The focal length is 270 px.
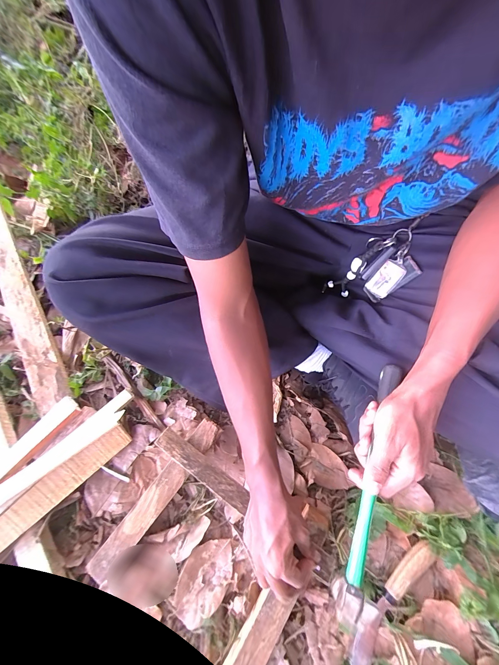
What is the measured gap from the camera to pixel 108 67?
0.15m

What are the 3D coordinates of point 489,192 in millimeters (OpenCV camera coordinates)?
(254, -149, 281)

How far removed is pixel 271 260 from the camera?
15.53 inches

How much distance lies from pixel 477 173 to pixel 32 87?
85.8 cm

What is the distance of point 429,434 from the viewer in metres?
0.28

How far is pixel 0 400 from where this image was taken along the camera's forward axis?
1.595ft

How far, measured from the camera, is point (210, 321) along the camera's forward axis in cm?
30.0

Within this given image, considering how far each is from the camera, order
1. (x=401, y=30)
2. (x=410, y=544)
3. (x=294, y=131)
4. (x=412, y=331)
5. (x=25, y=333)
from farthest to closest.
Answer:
(x=25, y=333)
(x=410, y=544)
(x=412, y=331)
(x=294, y=131)
(x=401, y=30)

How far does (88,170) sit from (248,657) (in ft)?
2.62

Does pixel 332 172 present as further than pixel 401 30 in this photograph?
Yes

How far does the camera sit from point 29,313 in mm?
479

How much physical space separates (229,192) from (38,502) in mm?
497

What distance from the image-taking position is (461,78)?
173 millimetres

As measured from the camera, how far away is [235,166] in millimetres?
205

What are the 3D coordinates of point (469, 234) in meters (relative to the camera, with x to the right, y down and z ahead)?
(0.240, -0.107, 0.290)

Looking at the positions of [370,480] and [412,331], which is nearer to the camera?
[370,480]

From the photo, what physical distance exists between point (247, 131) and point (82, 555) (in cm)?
59.2

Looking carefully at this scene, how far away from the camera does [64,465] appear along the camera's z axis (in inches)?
15.92

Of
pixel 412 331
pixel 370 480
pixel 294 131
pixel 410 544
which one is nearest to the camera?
pixel 294 131

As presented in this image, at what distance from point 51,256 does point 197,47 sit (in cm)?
25.8

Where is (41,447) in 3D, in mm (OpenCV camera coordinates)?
(-332, 183, 424)

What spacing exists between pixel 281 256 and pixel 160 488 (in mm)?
399

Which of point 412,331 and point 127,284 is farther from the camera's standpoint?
point 412,331
